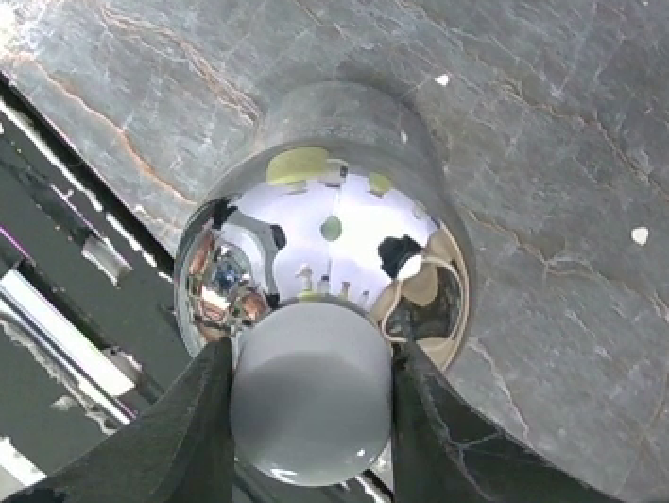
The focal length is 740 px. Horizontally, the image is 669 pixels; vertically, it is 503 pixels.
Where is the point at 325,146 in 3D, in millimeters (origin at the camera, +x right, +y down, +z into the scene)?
(-2, -25, 180)

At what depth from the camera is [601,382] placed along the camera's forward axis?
0.310 m

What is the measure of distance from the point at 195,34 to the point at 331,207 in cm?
13.0

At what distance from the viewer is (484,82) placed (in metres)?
0.267

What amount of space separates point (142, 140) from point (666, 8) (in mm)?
192

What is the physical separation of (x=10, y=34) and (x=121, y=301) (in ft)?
0.357

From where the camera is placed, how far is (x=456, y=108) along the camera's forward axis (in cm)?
27.1

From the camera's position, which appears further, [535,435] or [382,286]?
[535,435]

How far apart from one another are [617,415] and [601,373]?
2.3 centimetres

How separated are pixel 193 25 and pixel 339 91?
0.060 meters

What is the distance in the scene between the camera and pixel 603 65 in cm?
26.3

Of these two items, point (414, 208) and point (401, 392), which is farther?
point (414, 208)

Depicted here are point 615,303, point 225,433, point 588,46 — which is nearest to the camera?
point 225,433

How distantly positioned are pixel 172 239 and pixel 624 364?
192mm

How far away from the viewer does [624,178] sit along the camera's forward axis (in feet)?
0.911

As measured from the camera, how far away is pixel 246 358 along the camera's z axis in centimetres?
13.2

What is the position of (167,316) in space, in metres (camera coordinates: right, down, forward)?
(-0.069, 0.027, 0.304)

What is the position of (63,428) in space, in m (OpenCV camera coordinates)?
(-0.121, 0.079, 0.323)

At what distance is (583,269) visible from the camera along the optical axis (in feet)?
0.956

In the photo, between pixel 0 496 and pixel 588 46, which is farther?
pixel 0 496

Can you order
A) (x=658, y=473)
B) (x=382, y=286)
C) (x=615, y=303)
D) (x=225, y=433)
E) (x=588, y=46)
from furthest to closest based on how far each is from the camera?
(x=658, y=473) → (x=615, y=303) → (x=588, y=46) → (x=382, y=286) → (x=225, y=433)

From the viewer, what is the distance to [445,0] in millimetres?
257

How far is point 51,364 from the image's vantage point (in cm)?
31.1
